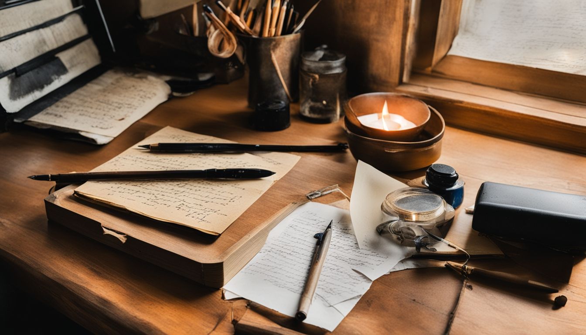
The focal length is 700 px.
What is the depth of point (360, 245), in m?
0.539
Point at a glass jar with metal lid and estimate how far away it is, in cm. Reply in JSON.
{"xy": [322, 85], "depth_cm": 71.8}
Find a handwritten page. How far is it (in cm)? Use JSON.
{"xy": [185, 193], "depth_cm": 58.7}
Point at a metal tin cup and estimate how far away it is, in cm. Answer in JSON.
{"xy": [273, 67], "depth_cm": 73.2}
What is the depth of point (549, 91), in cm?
69.7
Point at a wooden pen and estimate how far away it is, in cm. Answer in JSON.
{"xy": [155, 175], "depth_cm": 60.4}
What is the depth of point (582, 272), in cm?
51.1
